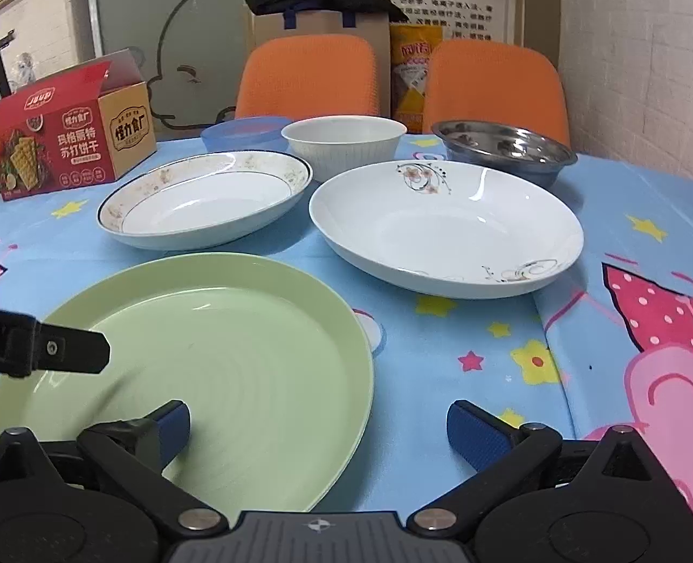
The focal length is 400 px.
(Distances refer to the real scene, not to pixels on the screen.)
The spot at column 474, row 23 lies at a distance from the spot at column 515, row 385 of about 1385mm.
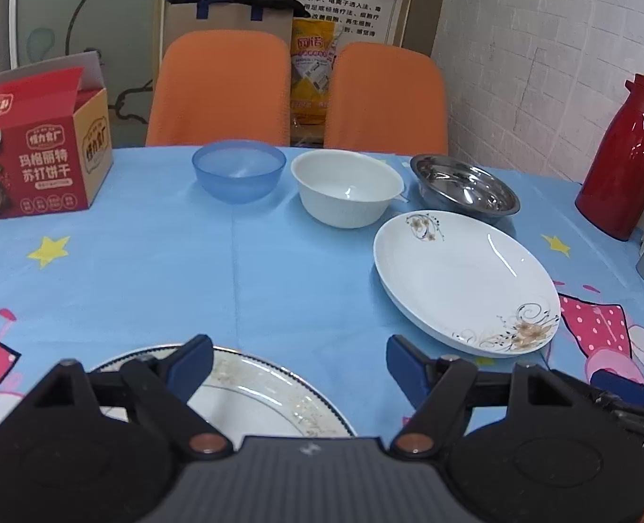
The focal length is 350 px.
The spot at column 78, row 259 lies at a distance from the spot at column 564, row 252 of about 567mm.
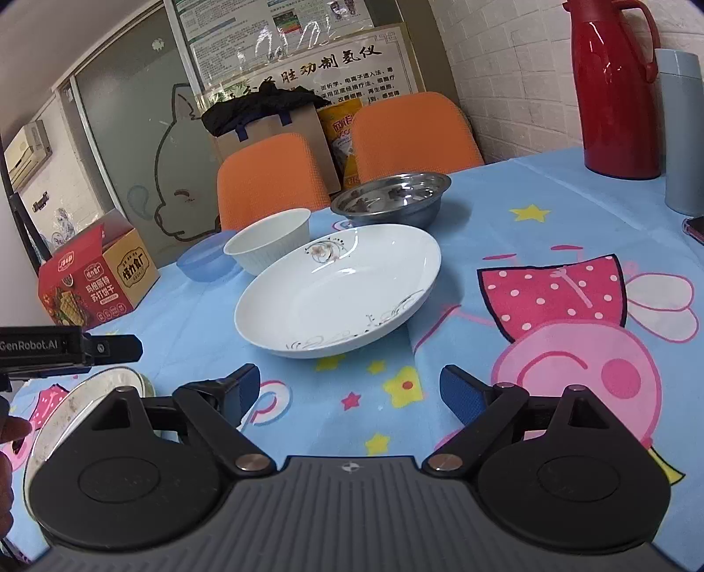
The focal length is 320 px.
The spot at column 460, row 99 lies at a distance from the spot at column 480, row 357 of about 1390mm.
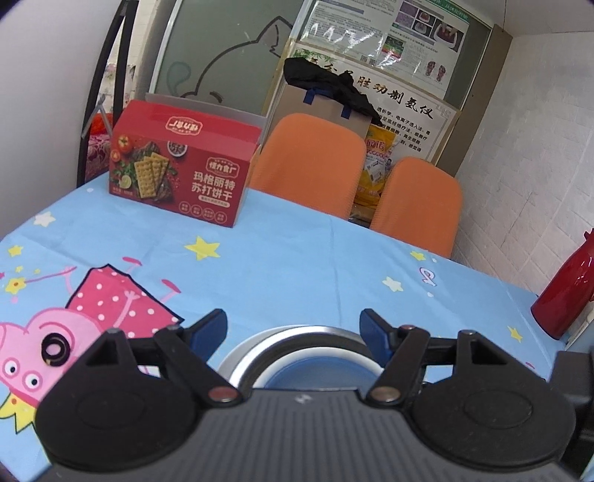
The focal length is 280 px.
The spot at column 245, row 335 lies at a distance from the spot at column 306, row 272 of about 149mm.
